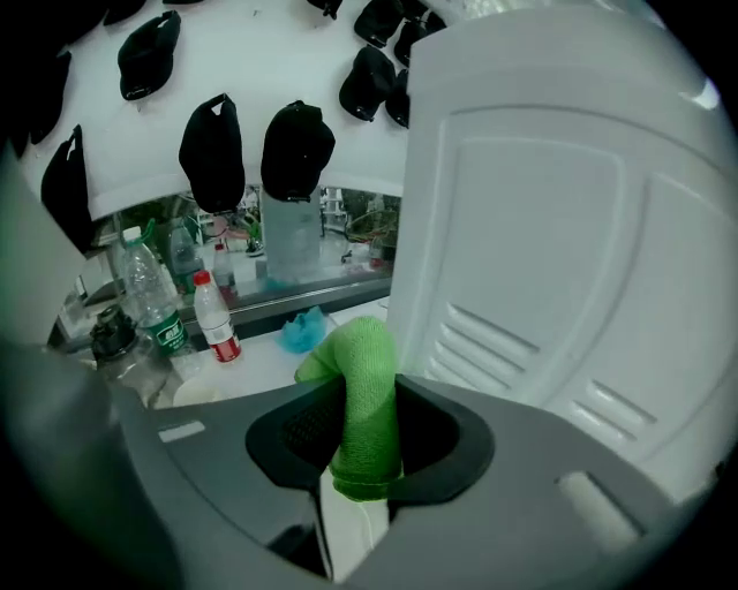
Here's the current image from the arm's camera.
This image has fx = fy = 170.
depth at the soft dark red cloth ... Can't see any soft dark red cloth.
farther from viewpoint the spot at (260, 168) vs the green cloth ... The spot at (260, 168).
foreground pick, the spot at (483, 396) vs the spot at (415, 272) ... The spot at (483, 396).
